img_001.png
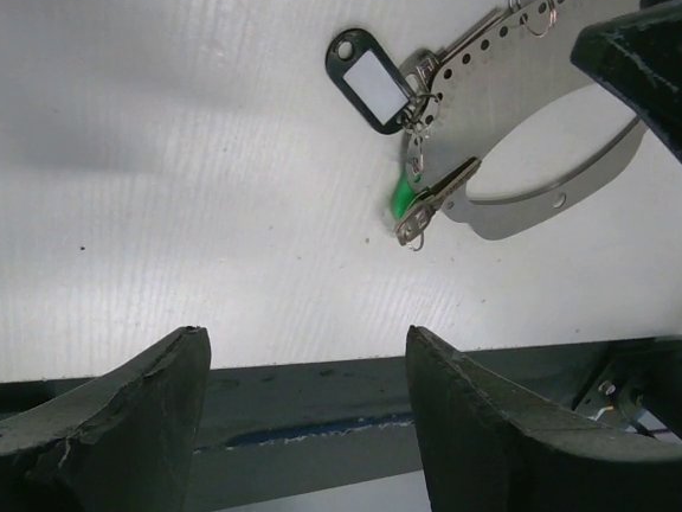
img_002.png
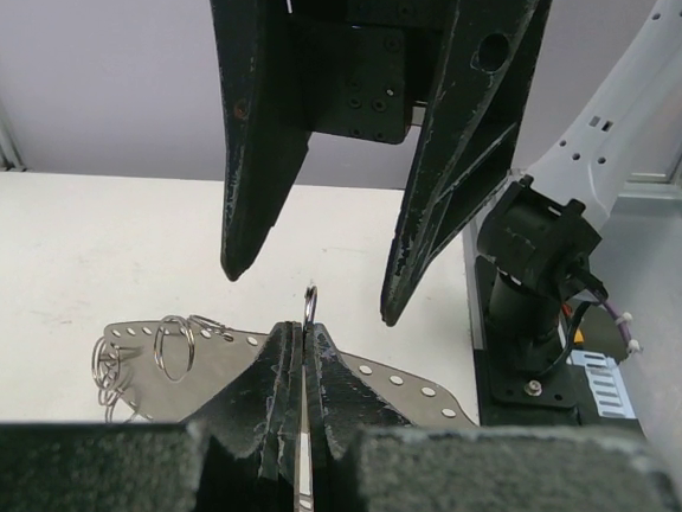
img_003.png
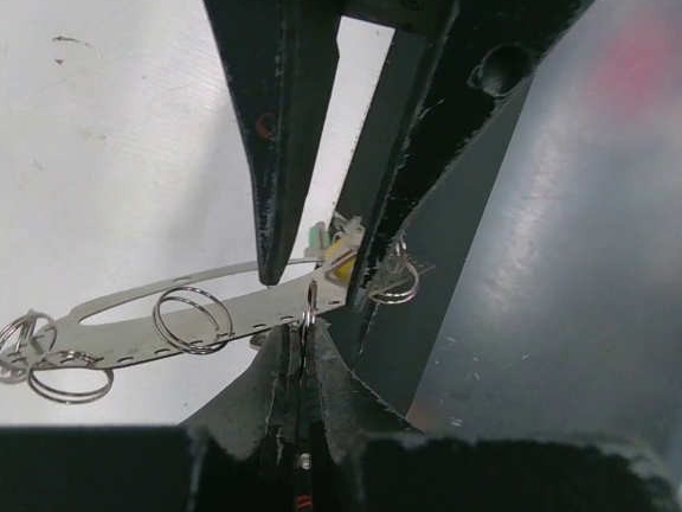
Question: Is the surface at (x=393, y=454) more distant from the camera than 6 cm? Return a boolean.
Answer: false

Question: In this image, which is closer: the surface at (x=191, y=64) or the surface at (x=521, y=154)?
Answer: surface at (x=191, y=64)

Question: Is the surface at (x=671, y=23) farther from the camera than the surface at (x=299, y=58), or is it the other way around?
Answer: surface at (x=671, y=23)

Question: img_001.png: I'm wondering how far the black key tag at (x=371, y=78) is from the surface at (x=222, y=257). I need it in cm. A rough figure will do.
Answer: 9

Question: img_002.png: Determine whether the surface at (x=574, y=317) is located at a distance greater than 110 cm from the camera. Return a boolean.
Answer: false

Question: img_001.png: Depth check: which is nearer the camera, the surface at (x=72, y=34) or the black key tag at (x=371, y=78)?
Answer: surface at (x=72, y=34)

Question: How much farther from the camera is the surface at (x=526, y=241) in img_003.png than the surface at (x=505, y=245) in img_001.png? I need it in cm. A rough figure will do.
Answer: 18

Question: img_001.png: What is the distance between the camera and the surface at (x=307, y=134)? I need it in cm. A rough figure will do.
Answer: 20

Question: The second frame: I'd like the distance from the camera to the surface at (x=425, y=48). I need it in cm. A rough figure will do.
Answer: 17

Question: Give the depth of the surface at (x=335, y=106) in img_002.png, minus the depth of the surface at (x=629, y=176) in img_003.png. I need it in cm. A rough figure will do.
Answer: -29

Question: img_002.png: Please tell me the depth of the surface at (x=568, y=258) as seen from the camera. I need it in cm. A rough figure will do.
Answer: 42

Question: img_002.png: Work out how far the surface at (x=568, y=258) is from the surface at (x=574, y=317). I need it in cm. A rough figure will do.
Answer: 8

